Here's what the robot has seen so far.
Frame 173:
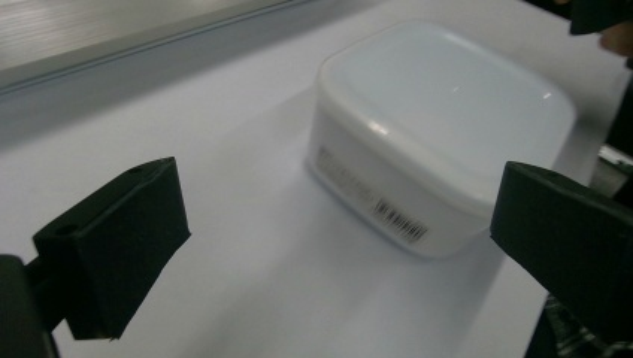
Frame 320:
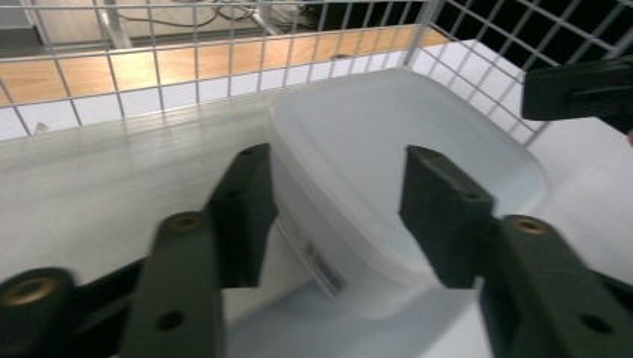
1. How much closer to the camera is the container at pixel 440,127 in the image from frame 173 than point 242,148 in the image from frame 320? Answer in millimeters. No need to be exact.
72 millimetres
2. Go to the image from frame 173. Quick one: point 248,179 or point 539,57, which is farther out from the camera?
Point 539,57
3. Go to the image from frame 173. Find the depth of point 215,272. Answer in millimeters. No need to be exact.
151 millimetres
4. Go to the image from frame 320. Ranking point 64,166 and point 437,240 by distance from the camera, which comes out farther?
Point 64,166
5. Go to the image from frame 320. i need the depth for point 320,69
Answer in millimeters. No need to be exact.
329 millimetres
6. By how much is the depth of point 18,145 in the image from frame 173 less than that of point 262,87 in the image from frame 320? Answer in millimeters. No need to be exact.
108 millimetres
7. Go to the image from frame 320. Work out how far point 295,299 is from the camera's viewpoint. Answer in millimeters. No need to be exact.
175 millimetres
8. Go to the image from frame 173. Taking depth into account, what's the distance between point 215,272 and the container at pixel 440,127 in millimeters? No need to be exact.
123 millimetres
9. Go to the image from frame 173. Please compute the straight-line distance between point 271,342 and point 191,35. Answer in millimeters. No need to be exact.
236 millimetres
